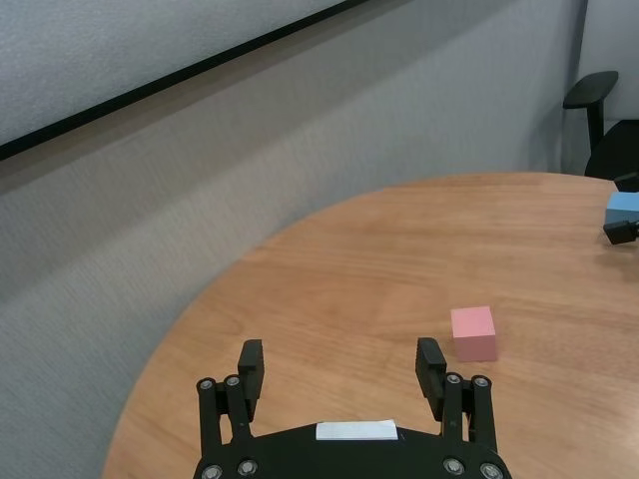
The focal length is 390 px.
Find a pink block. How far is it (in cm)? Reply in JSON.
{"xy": [473, 328], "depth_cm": 29.7}
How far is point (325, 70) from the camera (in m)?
0.585
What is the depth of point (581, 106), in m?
0.989
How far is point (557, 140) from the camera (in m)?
1.253
